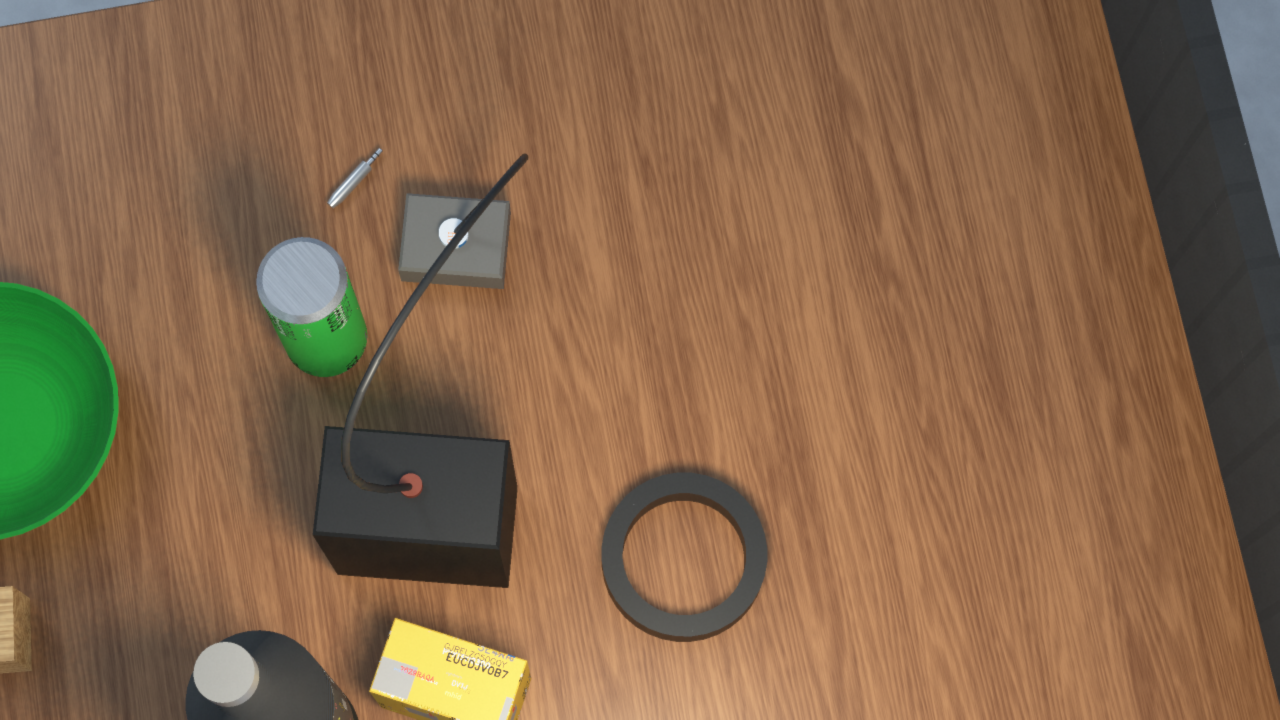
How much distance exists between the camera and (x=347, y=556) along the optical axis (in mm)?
1468

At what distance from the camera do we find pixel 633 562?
1.543 m

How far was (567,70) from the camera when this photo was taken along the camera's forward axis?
5.332ft

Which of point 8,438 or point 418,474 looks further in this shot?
point 8,438

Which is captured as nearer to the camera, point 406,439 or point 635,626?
point 406,439

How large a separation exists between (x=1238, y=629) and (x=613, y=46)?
1.793 feet

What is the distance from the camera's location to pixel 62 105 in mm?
1615

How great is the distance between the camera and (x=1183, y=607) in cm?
154.0

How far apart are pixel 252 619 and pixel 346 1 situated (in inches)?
16.25

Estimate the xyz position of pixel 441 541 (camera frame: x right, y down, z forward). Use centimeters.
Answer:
(-11.3, 10.3, 140.6)

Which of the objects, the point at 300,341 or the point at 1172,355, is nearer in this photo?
the point at 300,341

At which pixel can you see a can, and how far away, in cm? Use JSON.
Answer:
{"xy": [312, 306], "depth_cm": 144.3}

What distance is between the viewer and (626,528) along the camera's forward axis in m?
1.524

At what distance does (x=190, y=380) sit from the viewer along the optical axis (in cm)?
156.9

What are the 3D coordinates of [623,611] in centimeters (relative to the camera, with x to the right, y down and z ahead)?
(-1.0, 15.4, 151.8)

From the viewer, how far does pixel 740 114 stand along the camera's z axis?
5.312 ft

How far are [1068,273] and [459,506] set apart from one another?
44.3cm

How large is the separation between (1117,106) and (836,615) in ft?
1.267
